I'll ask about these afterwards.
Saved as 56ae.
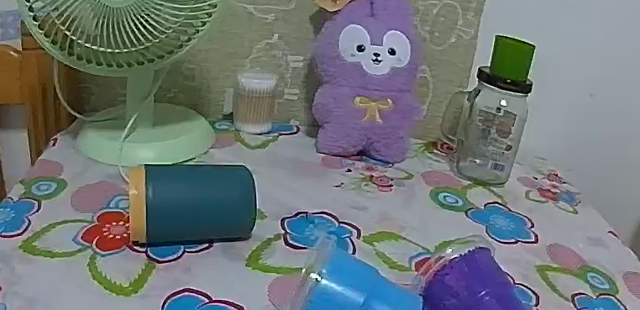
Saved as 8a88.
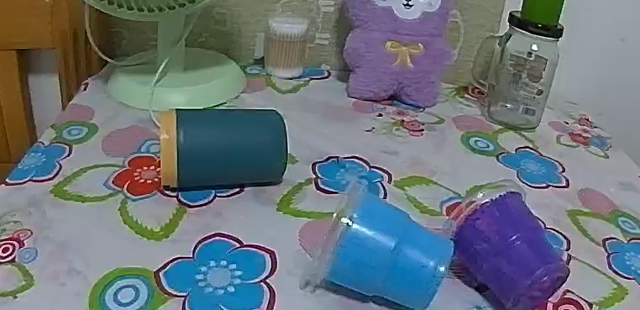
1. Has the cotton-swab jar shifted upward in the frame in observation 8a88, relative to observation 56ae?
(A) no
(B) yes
(B)
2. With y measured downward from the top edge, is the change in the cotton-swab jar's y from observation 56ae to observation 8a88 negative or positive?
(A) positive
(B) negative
(B)
